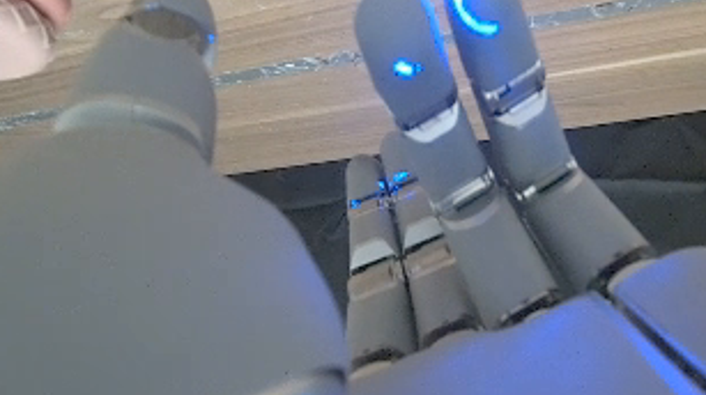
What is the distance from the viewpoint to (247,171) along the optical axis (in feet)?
2.188

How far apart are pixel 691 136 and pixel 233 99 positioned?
45.9 centimetres

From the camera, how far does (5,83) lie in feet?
1.331

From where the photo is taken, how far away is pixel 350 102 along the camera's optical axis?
453 mm

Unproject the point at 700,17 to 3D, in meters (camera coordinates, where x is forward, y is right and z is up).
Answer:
(0.313, 0.231, 0.111)

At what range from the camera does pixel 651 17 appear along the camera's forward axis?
1.029 ft

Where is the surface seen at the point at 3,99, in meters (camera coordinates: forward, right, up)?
(0.435, -0.254, 0.066)

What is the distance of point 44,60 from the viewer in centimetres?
25.1

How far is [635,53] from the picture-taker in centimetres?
36.4

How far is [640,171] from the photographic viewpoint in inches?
20.32

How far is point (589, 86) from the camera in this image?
16.79 inches

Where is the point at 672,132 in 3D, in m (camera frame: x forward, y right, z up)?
(0.509, 0.346, 0.066)

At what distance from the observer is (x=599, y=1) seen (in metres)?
0.296

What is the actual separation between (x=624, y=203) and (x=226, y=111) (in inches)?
16.06
